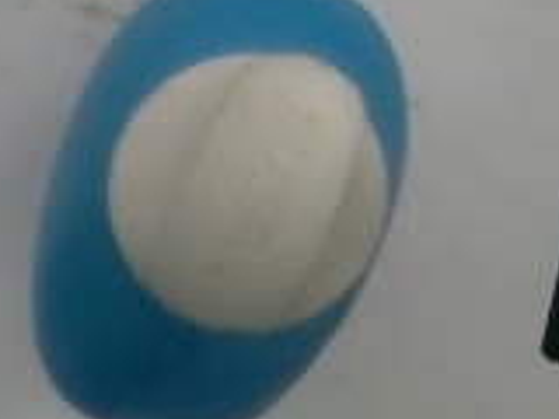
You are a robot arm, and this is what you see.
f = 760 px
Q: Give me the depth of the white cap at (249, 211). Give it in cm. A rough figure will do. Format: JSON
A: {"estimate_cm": 8}
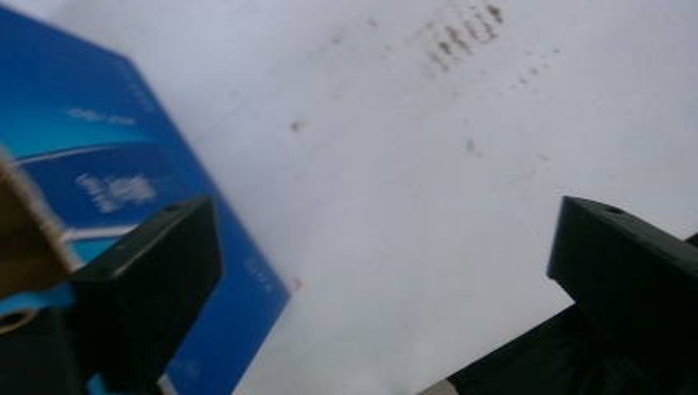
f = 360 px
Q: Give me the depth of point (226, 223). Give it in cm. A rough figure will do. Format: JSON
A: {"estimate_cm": 28}
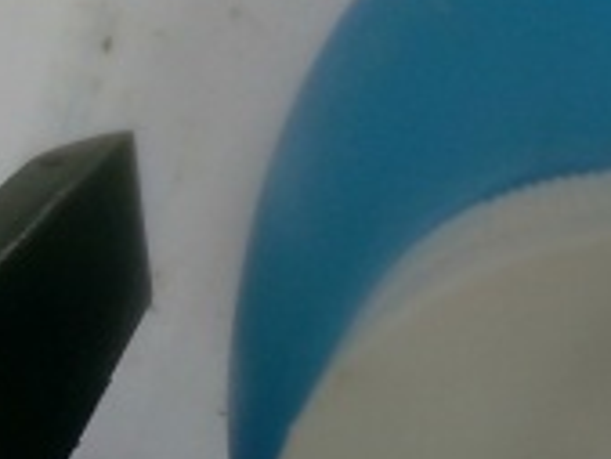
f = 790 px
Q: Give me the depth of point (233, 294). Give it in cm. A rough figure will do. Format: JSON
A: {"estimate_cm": 24}
